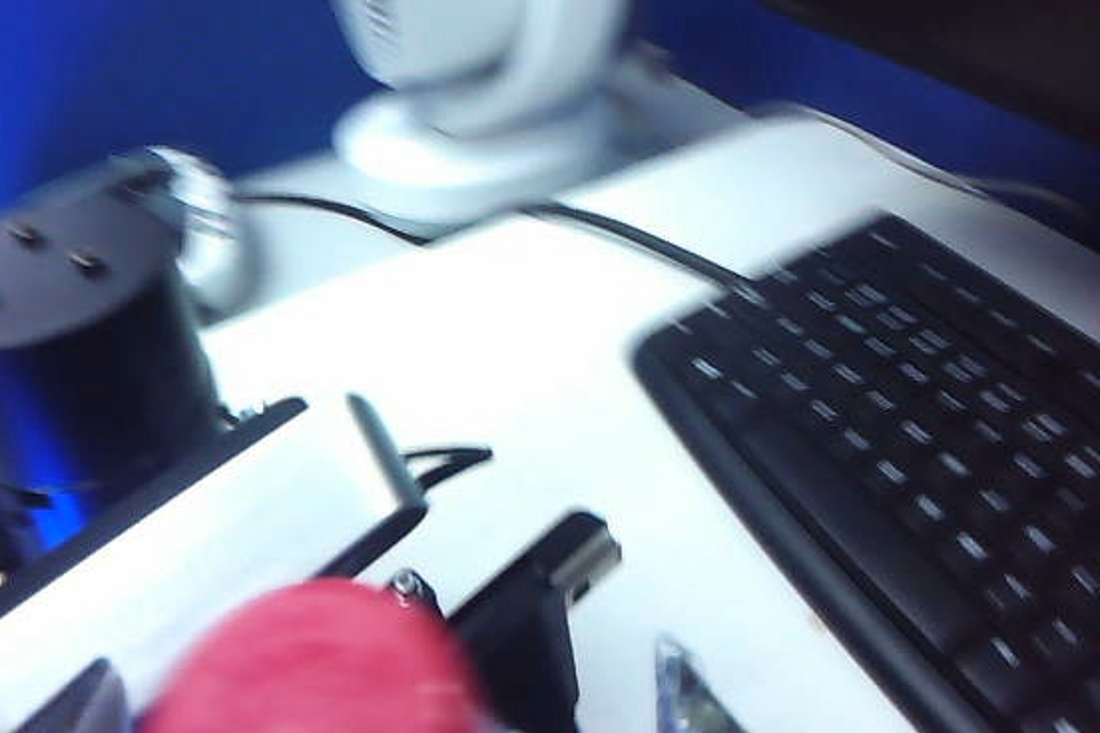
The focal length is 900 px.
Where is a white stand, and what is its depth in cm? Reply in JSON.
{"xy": [425, 174], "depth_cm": 63.4}
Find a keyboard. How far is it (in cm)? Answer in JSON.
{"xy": [889, 413], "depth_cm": 36.0}
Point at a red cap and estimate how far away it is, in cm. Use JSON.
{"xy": [331, 688], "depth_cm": 8.6}
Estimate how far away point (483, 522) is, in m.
0.382
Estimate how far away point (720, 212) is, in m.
0.530
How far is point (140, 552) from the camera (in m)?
0.129
